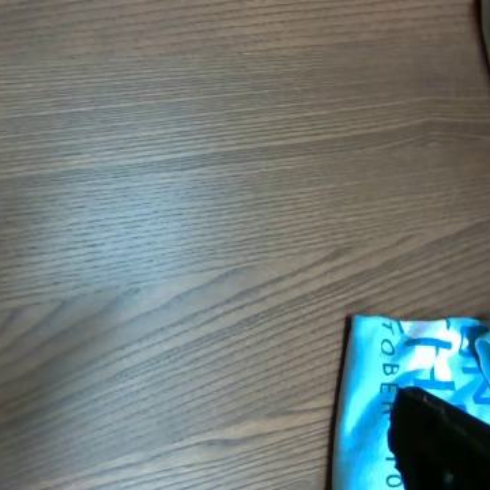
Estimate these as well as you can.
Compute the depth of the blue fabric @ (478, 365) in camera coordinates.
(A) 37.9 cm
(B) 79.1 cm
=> A
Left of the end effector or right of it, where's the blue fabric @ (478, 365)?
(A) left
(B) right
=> B
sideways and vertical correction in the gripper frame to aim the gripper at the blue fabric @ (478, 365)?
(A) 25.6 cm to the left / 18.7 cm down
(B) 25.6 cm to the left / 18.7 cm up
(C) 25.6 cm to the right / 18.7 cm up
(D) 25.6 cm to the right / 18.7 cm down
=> D
